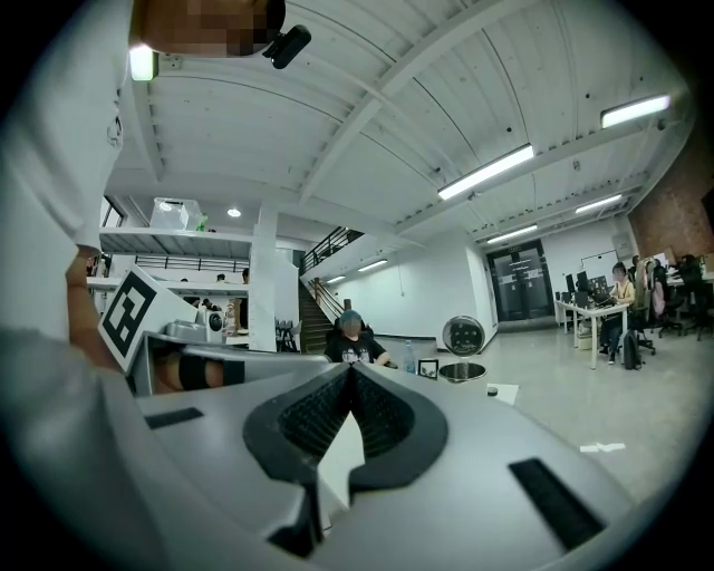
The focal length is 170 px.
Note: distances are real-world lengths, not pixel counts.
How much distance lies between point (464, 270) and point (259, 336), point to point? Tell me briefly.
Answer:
Approximately 12.8 feet.
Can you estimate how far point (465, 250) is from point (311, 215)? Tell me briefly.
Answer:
About 10.7 feet apart.
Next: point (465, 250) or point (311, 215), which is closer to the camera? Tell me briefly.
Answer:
Point (311, 215) is closest.
